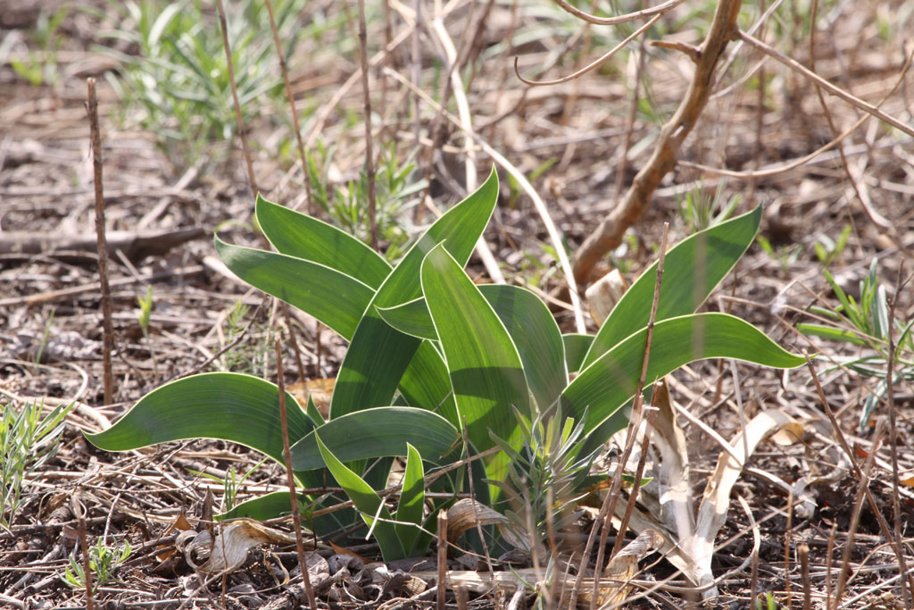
<question>How broad is the fallen dried leaf seen at (231, 545) in mm? Leave out the unit.</question>
<answer>25</answer>
<question>Estimate the physical length of the green plant seen at (444, 364) from the picture. I need it in mm. Leave out the unit.</question>
<answer>394</answer>
<question>Straight-line distance, the green plant seen at (444, 364) to the broad green leaf seen at (400, 288) in mm? Leave out the unit.</question>
<answer>57</answer>
